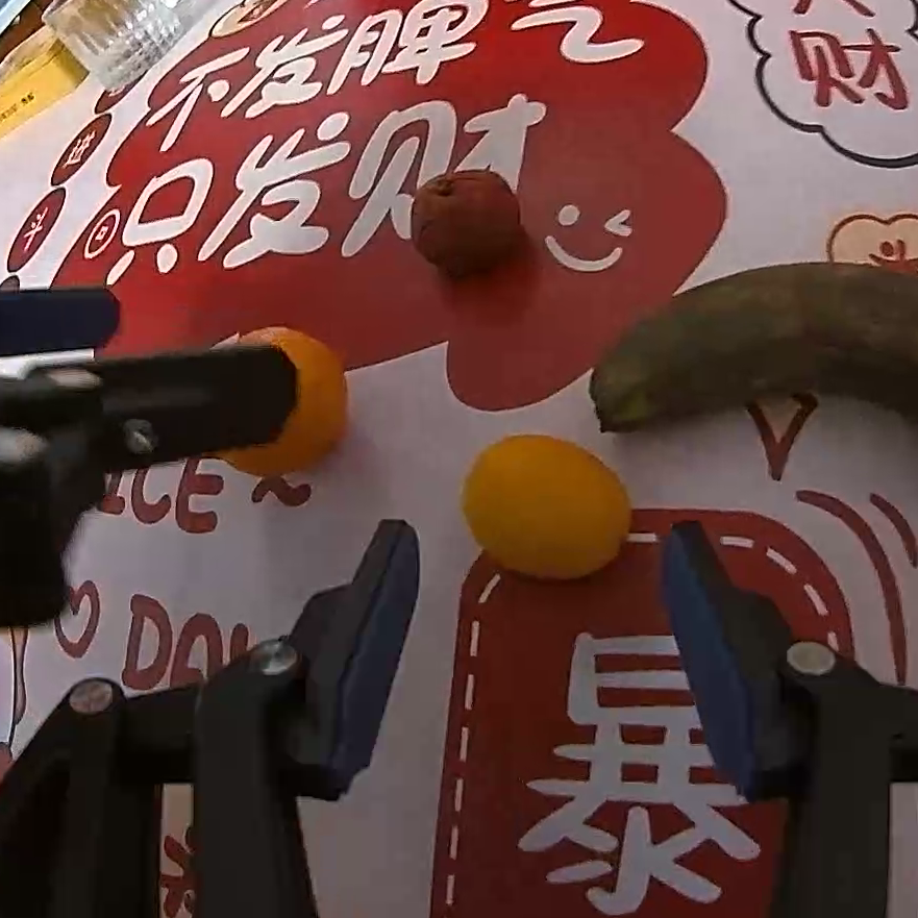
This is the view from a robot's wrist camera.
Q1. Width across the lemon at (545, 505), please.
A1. It measures about 3.6cm.

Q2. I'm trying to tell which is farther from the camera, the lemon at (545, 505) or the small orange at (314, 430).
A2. The small orange lies farther out.

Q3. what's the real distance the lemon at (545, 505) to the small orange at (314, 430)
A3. Close to 6.6cm.

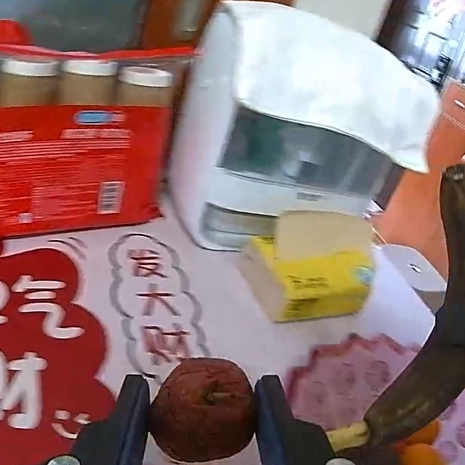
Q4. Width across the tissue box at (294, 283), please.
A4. It measures about 16.0cm.

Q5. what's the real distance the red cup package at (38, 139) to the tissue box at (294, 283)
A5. Close to 30.1cm.

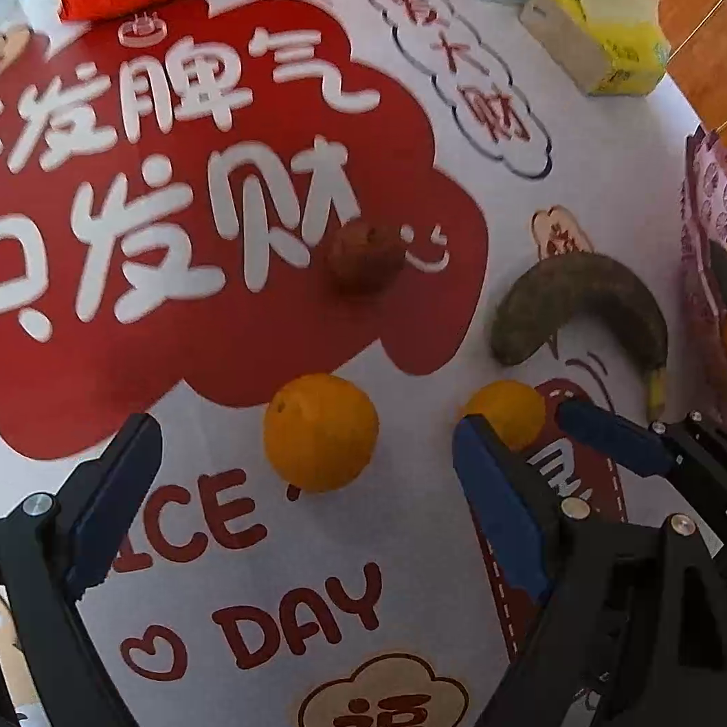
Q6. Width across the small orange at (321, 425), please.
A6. It measures about 3.8cm.

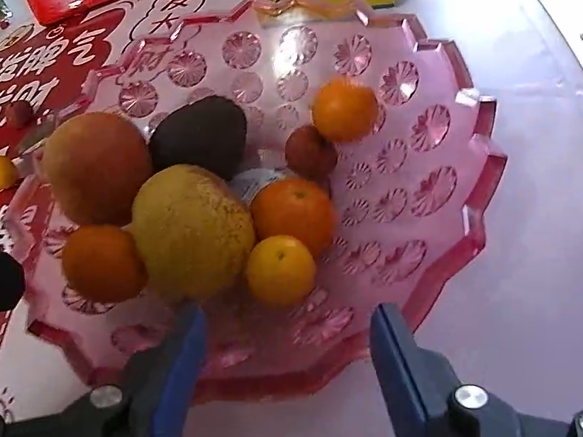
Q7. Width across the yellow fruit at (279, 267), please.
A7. It measures about 3.2cm.

